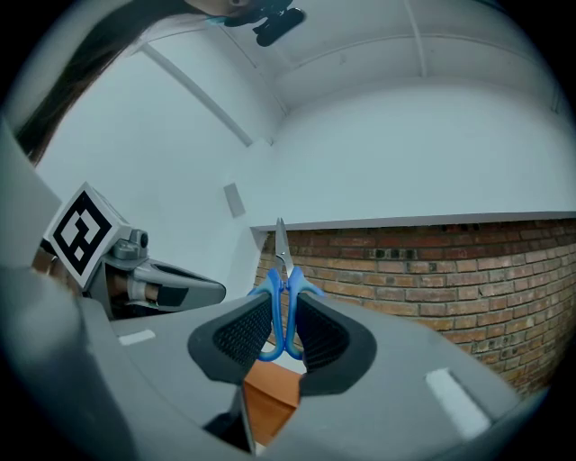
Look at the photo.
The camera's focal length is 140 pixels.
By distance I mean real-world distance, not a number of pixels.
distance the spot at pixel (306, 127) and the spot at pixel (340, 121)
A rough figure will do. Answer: 32 cm
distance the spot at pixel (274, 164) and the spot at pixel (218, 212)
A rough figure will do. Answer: 58 cm
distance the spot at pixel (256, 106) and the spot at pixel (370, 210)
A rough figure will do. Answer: 142 cm
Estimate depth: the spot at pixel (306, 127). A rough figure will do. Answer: 106 cm
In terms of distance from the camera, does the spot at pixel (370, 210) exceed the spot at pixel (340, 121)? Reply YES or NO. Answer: NO
